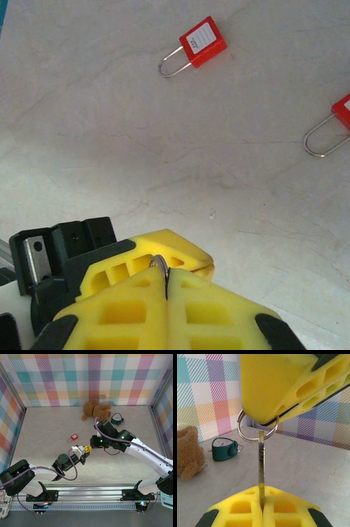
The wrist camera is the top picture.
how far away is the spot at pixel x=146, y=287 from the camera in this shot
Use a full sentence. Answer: The depth of the spot at pixel x=146, y=287 is 0.077 m.
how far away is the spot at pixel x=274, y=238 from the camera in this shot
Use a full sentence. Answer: The depth of the spot at pixel x=274, y=238 is 0.305 m.
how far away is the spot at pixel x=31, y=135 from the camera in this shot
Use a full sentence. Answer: The depth of the spot at pixel x=31, y=135 is 0.488 m.
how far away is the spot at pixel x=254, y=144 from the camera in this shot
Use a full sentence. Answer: The depth of the spot at pixel x=254, y=144 is 0.322 m.
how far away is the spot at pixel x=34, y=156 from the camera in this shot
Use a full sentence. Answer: The depth of the spot at pixel x=34, y=156 is 0.480 m.
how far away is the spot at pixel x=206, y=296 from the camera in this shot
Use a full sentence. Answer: The depth of the spot at pixel x=206, y=296 is 0.072 m.
